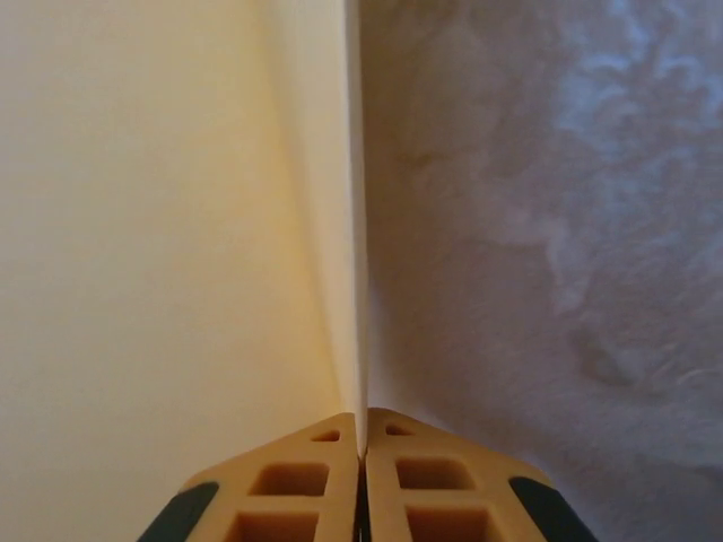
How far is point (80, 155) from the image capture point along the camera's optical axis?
0.349 ft

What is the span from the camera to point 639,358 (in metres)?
0.064

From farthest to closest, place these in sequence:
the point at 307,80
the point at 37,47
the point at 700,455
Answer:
the point at 37,47 → the point at 307,80 → the point at 700,455

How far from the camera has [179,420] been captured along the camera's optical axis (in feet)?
0.355

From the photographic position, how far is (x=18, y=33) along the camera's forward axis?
0.110 meters

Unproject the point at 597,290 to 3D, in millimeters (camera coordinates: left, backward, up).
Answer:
(-36, -66, -3)

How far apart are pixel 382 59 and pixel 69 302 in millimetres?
96

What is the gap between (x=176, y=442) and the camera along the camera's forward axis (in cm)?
10.9

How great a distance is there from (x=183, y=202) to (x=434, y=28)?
65 millimetres

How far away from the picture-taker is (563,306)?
71mm

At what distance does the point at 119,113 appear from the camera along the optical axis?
102 millimetres

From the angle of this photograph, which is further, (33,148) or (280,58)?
(33,148)

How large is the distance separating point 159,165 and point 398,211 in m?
0.056

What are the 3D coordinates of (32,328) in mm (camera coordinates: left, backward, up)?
(85, -114, -16)

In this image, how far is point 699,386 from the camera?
59 millimetres

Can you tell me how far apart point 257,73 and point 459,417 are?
3.34 inches

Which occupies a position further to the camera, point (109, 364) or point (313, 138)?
point (109, 364)
